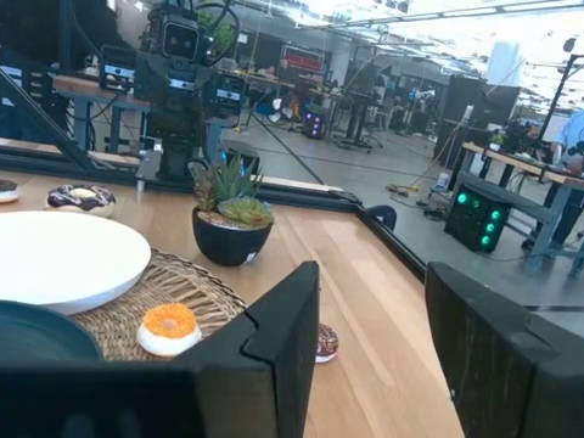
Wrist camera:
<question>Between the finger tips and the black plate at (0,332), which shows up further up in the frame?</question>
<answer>the finger tips</answer>
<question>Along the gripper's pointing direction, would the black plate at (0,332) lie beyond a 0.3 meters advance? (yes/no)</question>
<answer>no</answer>
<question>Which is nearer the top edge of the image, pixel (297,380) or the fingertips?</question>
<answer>the fingertips</answer>
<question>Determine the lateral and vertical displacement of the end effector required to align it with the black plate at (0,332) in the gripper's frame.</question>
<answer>left by 0.240 meters, down by 0.115 meters</answer>
